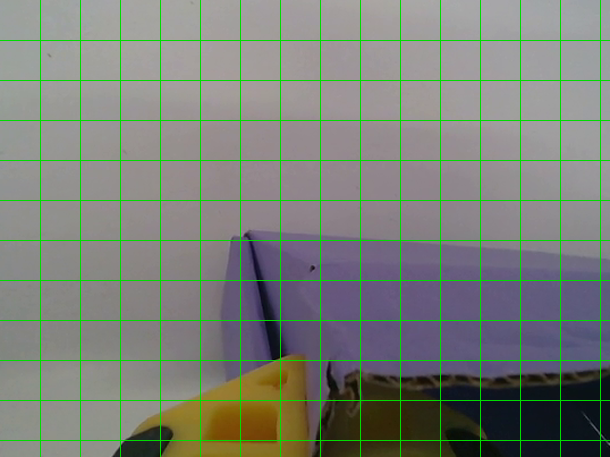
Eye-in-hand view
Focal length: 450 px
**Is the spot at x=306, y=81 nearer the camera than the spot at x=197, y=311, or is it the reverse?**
The spot at x=197, y=311.

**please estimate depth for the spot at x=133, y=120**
Approximately 20.4 cm.

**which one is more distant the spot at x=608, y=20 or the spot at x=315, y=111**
The spot at x=608, y=20.

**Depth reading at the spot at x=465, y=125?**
Approximately 25.9 cm.

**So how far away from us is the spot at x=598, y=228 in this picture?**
Approximately 26.1 cm.

